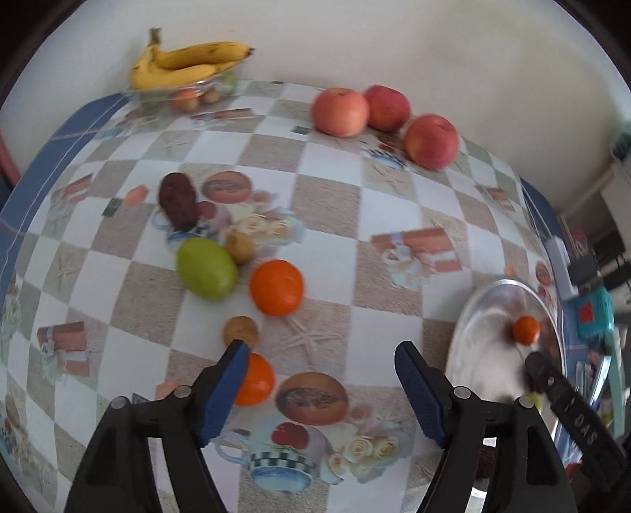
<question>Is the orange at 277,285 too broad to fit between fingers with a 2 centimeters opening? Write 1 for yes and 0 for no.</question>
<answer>1</answer>
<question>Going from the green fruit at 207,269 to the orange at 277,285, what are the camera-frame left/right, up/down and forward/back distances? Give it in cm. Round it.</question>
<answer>5 centimeters to the right, 1 centimeter down, 1 centimeter forward.</answer>
